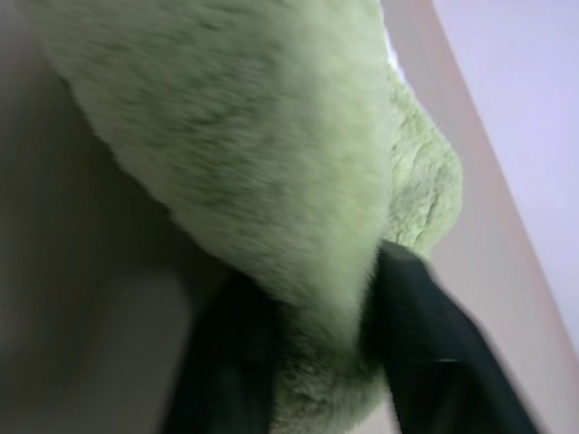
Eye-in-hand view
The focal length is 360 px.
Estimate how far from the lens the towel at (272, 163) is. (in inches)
2.1
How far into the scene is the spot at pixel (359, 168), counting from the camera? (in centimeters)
6.3
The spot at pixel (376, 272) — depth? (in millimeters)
73
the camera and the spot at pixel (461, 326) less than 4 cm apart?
No
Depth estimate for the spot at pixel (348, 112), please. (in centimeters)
5.9
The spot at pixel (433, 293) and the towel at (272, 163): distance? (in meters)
0.038
